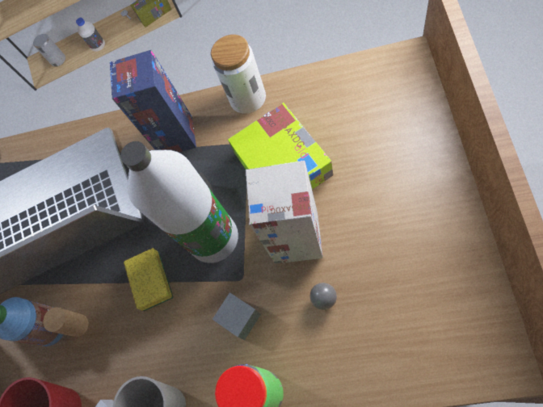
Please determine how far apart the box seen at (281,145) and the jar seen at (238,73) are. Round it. Straight line: 5in.
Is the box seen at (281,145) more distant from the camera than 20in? Yep.
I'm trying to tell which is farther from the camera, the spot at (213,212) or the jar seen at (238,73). The jar seen at (238,73) is farther.
